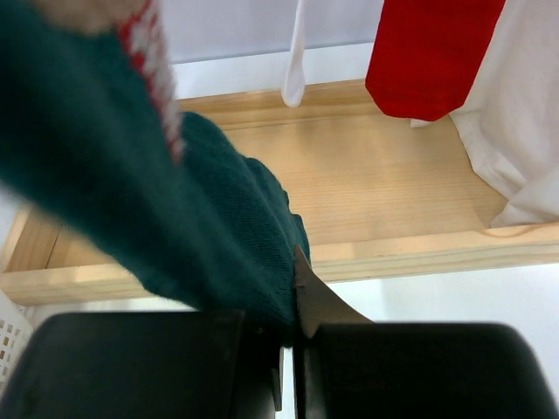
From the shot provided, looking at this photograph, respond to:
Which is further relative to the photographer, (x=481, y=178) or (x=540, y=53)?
(x=481, y=178)

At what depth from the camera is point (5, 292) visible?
30.6 centimetres

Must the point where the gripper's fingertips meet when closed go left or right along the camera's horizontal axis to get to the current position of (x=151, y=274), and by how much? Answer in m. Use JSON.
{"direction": "left", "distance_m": 0.037}

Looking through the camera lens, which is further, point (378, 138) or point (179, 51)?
point (179, 51)

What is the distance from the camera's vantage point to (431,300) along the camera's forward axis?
310 mm

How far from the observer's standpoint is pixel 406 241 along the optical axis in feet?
0.949

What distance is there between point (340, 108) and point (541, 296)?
0.292 meters

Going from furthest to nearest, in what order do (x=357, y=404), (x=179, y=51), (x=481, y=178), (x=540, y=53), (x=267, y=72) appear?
(x=179, y=51), (x=267, y=72), (x=481, y=178), (x=540, y=53), (x=357, y=404)

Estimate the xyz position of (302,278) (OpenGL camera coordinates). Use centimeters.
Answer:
(0.6, -2.1, -10.3)

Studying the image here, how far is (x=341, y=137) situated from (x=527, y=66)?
195mm

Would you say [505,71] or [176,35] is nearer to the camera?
[505,71]

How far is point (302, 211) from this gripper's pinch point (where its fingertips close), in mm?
225

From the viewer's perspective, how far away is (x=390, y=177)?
386mm

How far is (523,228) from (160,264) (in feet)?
1.005

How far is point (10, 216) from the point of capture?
41.2 centimetres

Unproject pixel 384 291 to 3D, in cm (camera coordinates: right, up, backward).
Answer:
(9.4, -7.7, -31.9)

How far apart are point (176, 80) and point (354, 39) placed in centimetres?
29.8

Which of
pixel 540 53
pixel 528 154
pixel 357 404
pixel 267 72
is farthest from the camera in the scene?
pixel 267 72

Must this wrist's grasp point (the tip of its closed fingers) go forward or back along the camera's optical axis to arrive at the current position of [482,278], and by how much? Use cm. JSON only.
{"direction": "forward", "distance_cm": 16.7}

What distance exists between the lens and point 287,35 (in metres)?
0.556

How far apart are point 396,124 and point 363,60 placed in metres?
0.150

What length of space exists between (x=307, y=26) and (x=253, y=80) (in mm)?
133

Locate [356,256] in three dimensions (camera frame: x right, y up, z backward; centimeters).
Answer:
(6.1, -3.9, -28.8)

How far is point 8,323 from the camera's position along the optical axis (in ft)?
0.924

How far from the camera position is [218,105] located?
0.423 metres

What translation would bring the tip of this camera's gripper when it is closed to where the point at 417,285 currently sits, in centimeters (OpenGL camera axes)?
(12.5, -5.2, -17.0)

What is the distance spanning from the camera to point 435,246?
28.6 centimetres
